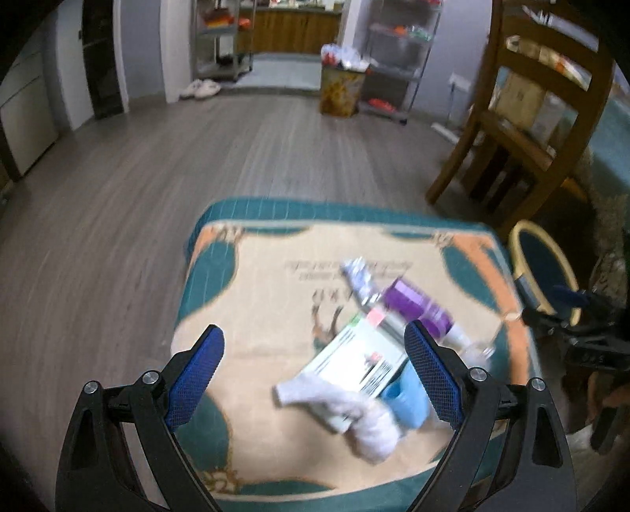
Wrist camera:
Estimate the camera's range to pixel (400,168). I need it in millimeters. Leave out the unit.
902
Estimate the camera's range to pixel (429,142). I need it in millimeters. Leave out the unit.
1143
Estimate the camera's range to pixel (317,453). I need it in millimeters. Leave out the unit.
173
